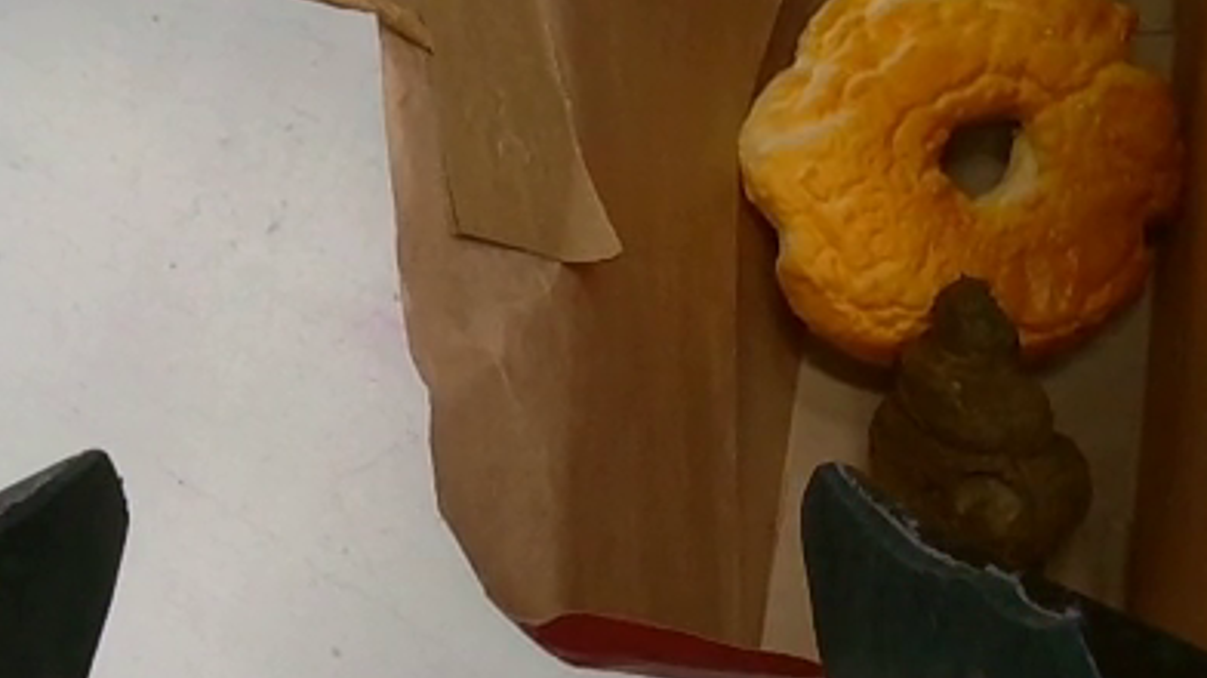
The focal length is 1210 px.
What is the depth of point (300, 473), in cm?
48.3
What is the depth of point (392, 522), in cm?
46.6
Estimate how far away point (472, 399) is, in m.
0.20
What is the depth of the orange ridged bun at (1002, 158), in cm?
38.2
